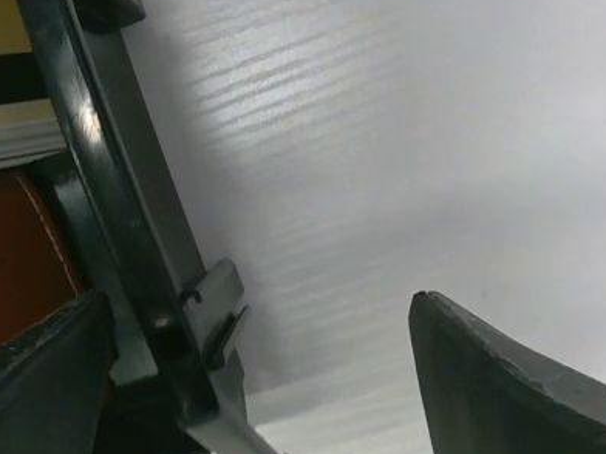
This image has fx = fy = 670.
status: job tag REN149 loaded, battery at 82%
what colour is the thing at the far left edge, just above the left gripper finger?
reddish brown
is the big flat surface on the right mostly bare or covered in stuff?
mostly bare
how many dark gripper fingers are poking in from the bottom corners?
two
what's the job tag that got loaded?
REN149
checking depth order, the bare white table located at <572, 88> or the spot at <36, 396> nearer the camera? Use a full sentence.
Of the spot at <36, 396> and the bare white table located at <572, 88>, the one nearer the lens is the spot at <36, 396>.
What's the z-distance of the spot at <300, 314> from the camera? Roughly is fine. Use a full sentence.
The z-distance from the camera to the spot at <300, 314> is 0.21 m.
